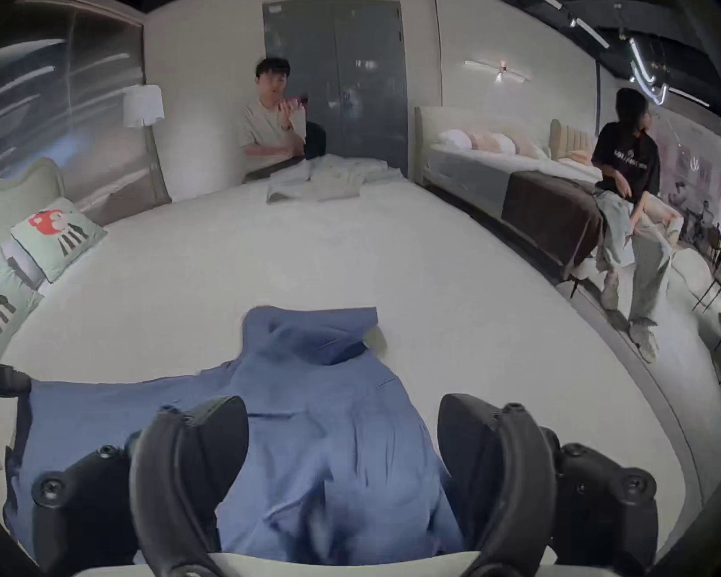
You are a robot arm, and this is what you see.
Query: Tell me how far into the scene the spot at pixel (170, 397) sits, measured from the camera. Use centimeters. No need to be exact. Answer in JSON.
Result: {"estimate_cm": 20}
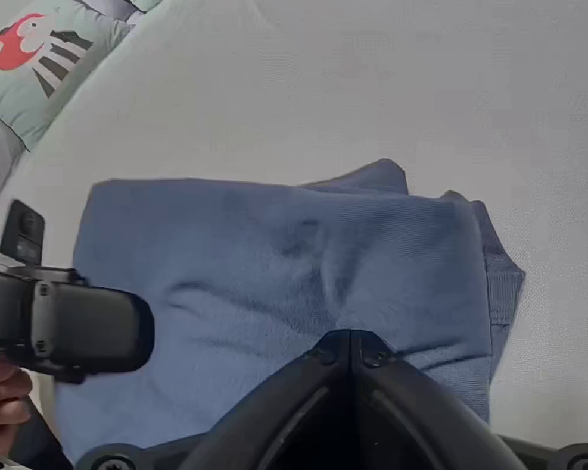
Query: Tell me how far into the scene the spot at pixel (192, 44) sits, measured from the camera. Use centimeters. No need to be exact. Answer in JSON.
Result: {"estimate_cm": 40}
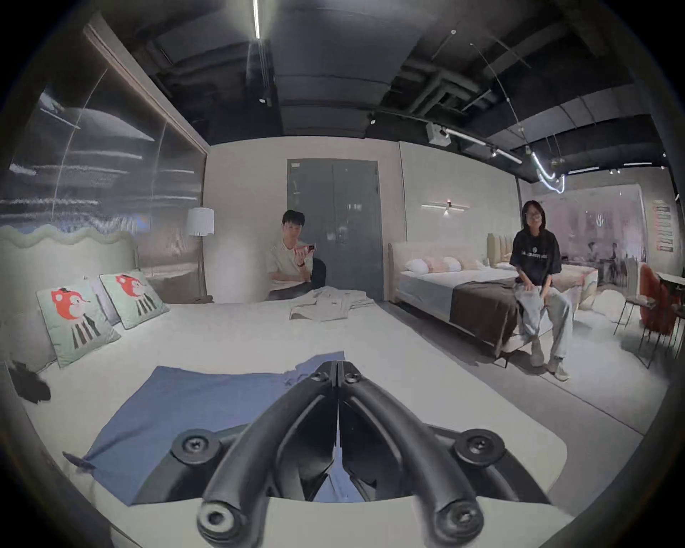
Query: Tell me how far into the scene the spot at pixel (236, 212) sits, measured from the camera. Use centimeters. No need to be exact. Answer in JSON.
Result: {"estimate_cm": 268}
